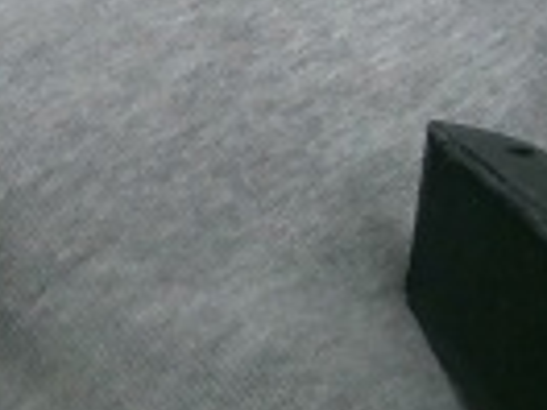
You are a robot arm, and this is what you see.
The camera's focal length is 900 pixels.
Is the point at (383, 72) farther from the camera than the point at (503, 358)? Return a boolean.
True
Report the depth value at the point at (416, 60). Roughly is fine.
About 11 centimeters
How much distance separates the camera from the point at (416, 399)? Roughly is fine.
About 9 centimeters
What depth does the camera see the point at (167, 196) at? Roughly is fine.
About 10 centimeters
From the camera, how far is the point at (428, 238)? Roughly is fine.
About 9 centimeters
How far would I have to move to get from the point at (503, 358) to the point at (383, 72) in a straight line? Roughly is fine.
About 4 centimeters
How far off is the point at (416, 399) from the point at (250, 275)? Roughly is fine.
About 2 centimeters
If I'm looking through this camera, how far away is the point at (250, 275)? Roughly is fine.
About 9 centimeters
